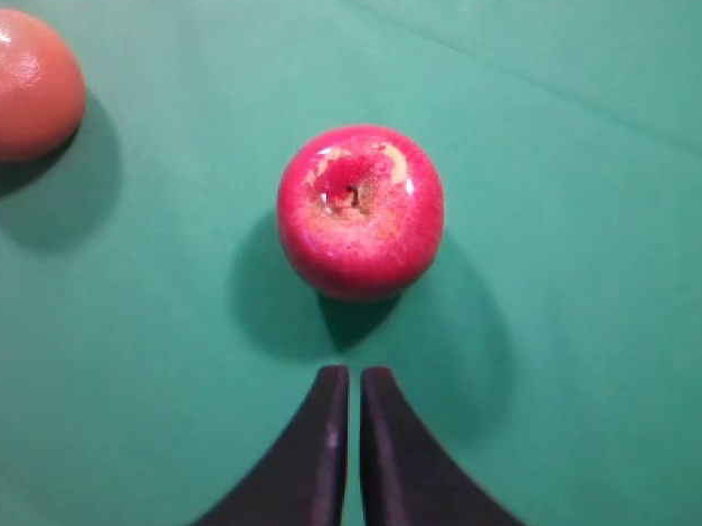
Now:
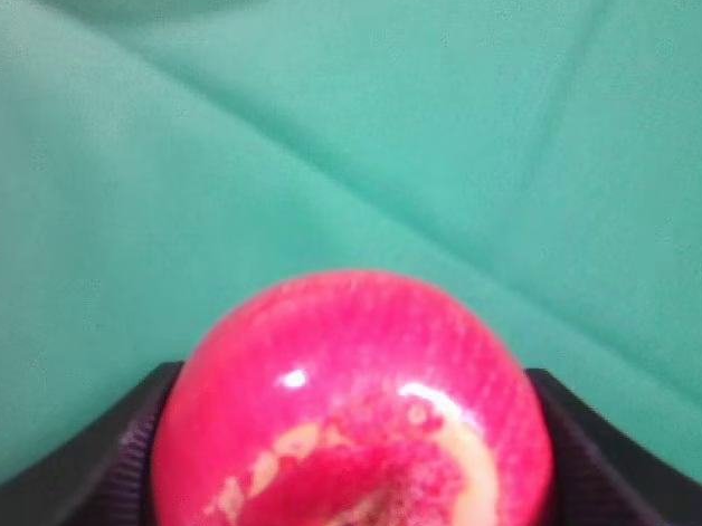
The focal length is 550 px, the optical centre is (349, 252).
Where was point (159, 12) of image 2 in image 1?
out of view
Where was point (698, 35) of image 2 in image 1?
out of view
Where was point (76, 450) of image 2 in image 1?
on the gripper
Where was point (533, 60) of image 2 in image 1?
out of view
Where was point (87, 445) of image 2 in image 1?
on the gripper
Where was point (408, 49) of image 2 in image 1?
out of view
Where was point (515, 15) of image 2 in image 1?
out of view
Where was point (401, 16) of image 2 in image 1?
out of view
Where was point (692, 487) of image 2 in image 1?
on the gripper
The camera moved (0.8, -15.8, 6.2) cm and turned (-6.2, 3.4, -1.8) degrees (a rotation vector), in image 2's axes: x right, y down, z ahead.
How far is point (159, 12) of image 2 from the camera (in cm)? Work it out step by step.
In image 1: out of view, so can't triangulate
Depth by eye ≈ 23.6 cm
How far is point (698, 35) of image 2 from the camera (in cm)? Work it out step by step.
In image 1: out of view, so can't triangulate
Depth by eye ≈ 23.8 cm
